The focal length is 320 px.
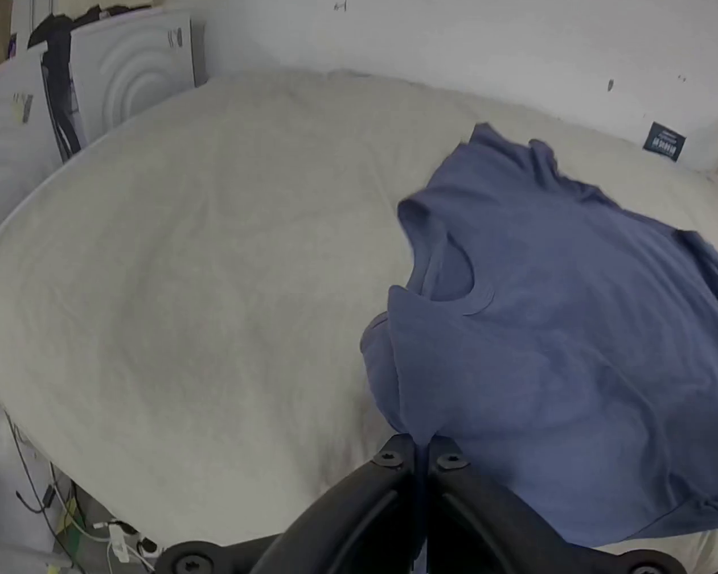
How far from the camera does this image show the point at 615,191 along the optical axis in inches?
17.11

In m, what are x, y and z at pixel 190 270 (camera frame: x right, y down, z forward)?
(-0.164, -0.016, 0.291)

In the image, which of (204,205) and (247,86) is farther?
(247,86)

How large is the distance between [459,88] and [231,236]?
1.010m

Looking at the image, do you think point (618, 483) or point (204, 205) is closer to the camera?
point (618, 483)

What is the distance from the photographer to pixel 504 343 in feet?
0.674

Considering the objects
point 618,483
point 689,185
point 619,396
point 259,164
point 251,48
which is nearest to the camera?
point 618,483

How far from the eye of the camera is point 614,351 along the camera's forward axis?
21.2 centimetres

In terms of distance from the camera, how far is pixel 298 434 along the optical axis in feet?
0.627

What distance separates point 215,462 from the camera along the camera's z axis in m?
0.178

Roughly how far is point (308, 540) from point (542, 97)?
125.1 centimetres

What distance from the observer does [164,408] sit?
201 mm

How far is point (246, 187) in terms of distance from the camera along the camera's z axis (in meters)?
0.386

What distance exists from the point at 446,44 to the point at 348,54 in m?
0.347

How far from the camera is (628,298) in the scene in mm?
256

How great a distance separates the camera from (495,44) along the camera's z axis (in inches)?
31.88

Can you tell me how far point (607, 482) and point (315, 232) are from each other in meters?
0.328

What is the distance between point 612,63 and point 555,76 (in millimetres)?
221

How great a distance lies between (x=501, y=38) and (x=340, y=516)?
1218 millimetres

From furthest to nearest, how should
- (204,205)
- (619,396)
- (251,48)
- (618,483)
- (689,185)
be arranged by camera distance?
(251,48), (689,185), (204,205), (619,396), (618,483)

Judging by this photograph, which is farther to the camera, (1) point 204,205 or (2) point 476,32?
(2) point 476,32

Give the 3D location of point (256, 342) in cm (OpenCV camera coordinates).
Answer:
(-7.8, 4.1, 23.8)

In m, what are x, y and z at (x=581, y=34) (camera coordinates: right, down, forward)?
(0.666, -0.852, 0.666)
